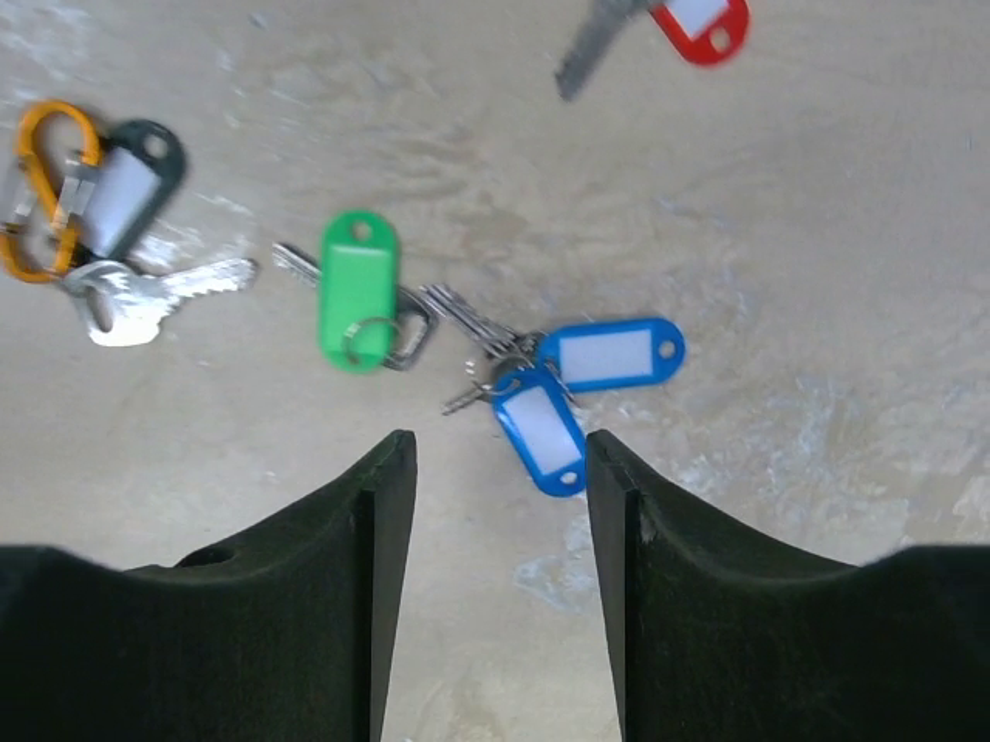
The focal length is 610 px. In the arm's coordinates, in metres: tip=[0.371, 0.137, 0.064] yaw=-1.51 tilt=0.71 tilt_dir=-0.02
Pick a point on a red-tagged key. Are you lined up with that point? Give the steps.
Red-tagged key: pixel (699, 25)
Going straight down, the gripper lands at: (491, 403)
Offset right in the image ≈ 0.062 m
Offset up in the image ≈ 0.112 m
Image right, in the arm's axes = (cos(yaw), sin(yaw)) = (cos(-1.51), sin(-1.51)) = (0.061, -0.998)
Image up, in the arm's axes = (-sin(yaw), cos(yaw)) = (0.998, 0.061)
Move = offset right × image right + offset up × image up = 0.062 × (0.061, -0.998) + 0.112 × (0.998, 0.061) = (0.116, -0.055) m
New position = tip + move = (0.371, 0.137) + (0.116, -0.055) = (0.487, 0.082) m
Distance to move = √(0.116² + (-0.055)²) = 0.128 m
Lined up (within 0.02 m)? 0.128 ≥ 0.02, so no
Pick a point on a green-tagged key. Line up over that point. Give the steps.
Green-tagged key: pixel (358, 291)
Going straight down, the gripper lands at: (491, 403)
Offset right in the image ≈ -0.040 m
Offset up in the image ≈ 0.036 m
Image right, in the arm's axes = (cos(yaw), sin(yaw)) = (cos(-1.51), sin(-1.51)) = (0.061, -0.998)
Image up, in the arm's axes = (-sin(yaw), cos(yaw)) = (0.998, 0.061)
Move = offset right × image right + offset up × image up = -0.040 × (0.061, -0.998) + 0.036 × (0.998, 0.061) = (0.033, 0.042) m
New position = tip + move = (0.371, 0.137) + (0.033, 0.042) = (0.404, 0.179) m
Distance to move = √(0.033² + 0.042²) = 0.053 m
Lined up before the move (within 0.02 m)? 0.053 ≥ 0.02, so no
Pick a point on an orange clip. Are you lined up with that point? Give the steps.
Orange clip: pixel (47, 187)
Going straight down, the gripper lands at: (491, 403)
Offset right in the image ≈ -0.124 m
Offset up in the image ≈ 0.066 m
Image right, in the arm's axes = (cos(yaw), sin(yaw)) = (cos(-1.51), sin(-1.51)) = (0.061, -0.998)
Image up, in the arm's axes = (-sin(yaw), cos(yaw)) = (0.998, 0.061)
Move = offset right × image right + offset up × image up = -0.124 × (0.061, -0.998) + 0.066 × (0.998, 0.061) = (0.058, 0.128) m
New position = tip + move = (0.371, 0.137) + (0.058, 0.128) = (0.429, 0.265) m
Distance to move = √(0.058² + 0.128²) = 0.141 m
Lined up (within 0.02 m)? 0.141 ≥ 0.02, so no
